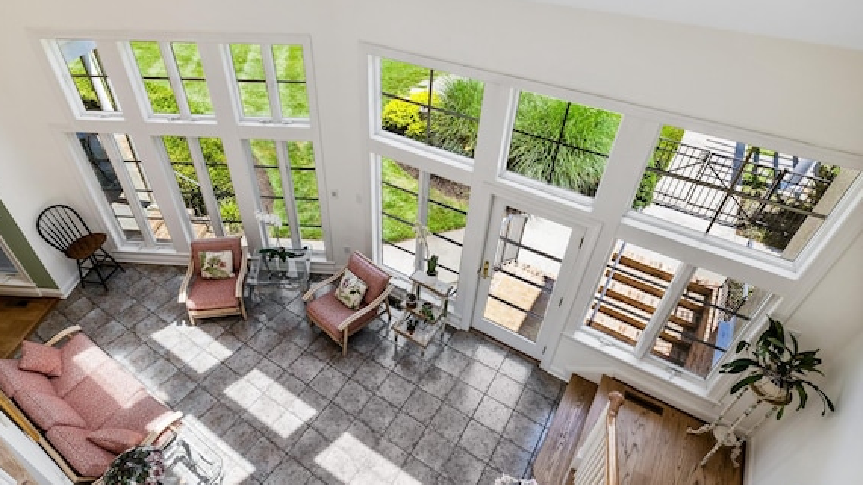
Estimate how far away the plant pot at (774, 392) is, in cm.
386.5
